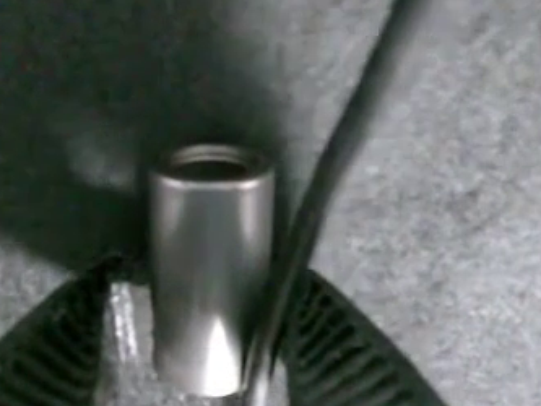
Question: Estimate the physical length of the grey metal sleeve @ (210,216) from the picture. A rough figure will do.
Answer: I'd put the grey metal sleeve @ (210,216) at 4 centimeters.

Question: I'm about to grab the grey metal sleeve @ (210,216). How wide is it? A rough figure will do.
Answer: 2 centimeters, roughly.

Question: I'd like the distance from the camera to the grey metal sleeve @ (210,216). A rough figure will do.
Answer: It's about 10 centimeters away.

